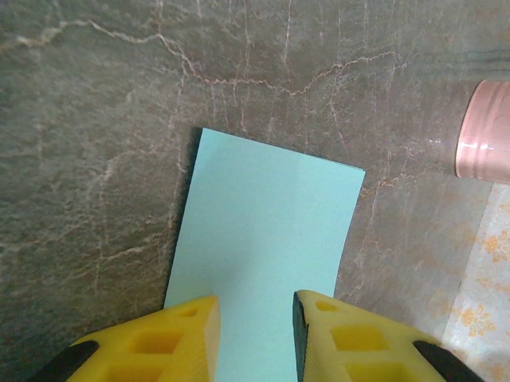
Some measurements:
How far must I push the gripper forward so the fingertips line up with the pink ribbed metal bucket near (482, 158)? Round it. 7 in
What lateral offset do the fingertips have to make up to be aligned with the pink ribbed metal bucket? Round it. 8 in right
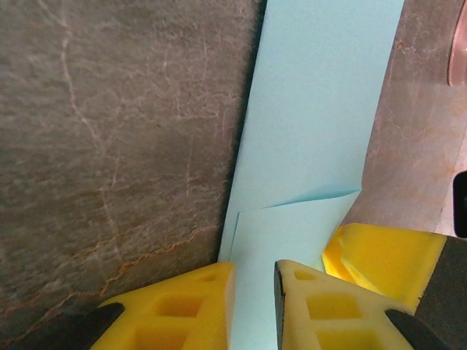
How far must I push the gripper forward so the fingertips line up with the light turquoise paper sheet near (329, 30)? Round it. 2 in
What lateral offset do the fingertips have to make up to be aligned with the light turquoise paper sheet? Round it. 1 in right
